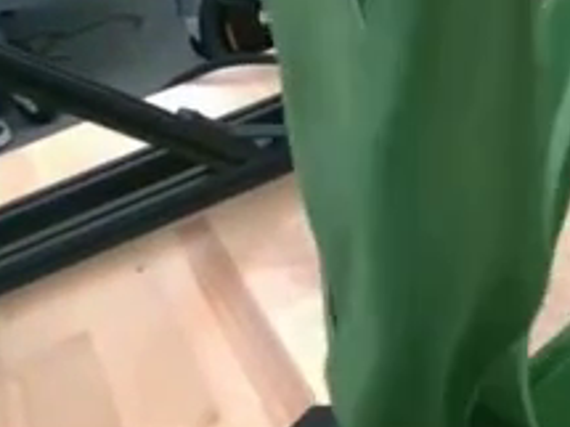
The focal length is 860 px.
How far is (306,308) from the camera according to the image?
478 mm

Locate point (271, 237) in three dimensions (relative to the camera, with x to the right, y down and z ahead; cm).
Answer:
(-0.8, 1.6, 53.8)

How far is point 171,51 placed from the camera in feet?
8.945

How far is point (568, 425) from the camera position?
107 mm

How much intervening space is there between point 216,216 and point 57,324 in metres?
0.125

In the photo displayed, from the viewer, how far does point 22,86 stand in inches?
19.90

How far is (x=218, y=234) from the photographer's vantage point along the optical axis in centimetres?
55.4

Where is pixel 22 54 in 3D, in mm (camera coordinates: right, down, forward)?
(-150, -90, 505)

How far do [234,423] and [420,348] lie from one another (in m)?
0.346

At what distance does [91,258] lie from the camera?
0.566m

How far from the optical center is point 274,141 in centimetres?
58.5

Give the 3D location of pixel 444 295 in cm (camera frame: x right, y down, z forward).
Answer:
(1.7, 0.9, 8.8)

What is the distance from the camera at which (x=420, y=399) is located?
0.091 metres

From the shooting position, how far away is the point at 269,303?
0.488m
